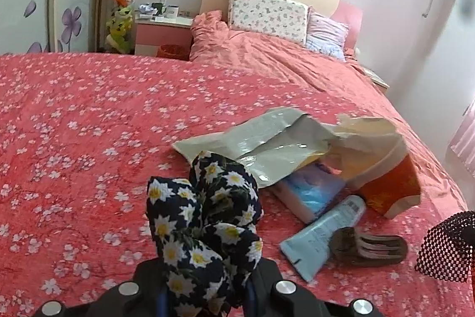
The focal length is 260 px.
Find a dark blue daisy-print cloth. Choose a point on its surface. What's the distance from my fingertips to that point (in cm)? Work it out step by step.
Where the fingertips would meet: at (207, 246), depth: about 13.1 cm
Dark blue daisy-print cloth: at (205, 223), depth: about 9.6 cm
Forward = object depth - fingertip depth = 9.6 - 13.1 = -3.5 cm
Right of the fingertips: about -0.1 cm
Down from the fingertips: about -1.8 cm
Total distance = sqrt(forward^2 + right^2 + down^2) = sqrt((-3.5)^2 + (-0.1)^2 + (-1.8)^2) = 3.9 cm
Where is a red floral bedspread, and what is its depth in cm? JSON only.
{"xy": [21, 164], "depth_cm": 19.3}
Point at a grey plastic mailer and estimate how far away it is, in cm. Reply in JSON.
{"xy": [264, 144], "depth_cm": 21.7}
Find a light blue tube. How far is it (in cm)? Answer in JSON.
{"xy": [322, 236], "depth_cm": 19.2}
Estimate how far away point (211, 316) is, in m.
0.085
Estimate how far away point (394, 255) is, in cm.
19.6
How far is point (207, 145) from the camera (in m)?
0.222
